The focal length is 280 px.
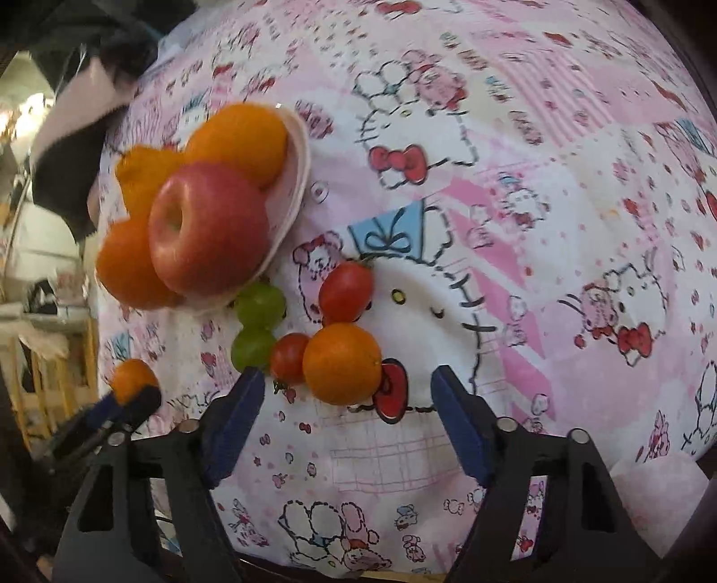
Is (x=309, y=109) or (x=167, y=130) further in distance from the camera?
(x=167, y=130)

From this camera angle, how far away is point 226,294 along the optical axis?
0.543 feet

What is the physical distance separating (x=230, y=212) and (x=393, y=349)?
116mm

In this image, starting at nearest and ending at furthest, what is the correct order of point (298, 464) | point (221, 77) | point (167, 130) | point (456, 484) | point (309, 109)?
1. point (456, 484)
2. point (298, 464)
3. point (309, 109)
4. point (221, 77)
5. point (167, 130)

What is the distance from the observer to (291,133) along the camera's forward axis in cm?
18.3

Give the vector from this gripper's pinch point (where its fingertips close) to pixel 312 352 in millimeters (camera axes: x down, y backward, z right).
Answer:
(-9, -9, -19)

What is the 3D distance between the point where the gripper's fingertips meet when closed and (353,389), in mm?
11

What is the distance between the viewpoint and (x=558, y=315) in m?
0.118

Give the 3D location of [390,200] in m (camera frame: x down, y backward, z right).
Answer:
(-0.062, -0.167, 0.028)

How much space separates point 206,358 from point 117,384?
83mm

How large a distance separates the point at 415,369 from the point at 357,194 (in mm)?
117

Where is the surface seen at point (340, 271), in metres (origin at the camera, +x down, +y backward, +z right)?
(-0.015, -0.156, -0.004)

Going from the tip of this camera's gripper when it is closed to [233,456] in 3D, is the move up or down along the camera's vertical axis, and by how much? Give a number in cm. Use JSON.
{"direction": "down", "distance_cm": 1.9}

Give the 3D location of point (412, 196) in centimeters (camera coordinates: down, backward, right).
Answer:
(-6.4, -16.2, 4.1)

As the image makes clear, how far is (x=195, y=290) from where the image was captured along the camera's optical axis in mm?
138

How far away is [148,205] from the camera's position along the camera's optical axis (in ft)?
0.551

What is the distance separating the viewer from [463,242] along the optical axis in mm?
144

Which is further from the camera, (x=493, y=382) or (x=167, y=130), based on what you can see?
(x=167, y=130)

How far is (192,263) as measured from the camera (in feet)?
0.409

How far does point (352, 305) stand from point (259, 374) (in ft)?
0.214

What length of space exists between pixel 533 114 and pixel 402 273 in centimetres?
15.0

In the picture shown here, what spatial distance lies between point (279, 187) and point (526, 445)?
0.216 meters

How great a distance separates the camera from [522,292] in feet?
0.417

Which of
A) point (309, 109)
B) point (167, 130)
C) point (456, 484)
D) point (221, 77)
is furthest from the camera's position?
point (167, 130)

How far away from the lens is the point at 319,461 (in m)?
0.160

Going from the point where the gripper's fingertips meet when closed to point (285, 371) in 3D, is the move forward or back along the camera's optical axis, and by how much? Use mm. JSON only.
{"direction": "forward", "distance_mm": 26}

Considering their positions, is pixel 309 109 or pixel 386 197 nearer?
pixel 386 197
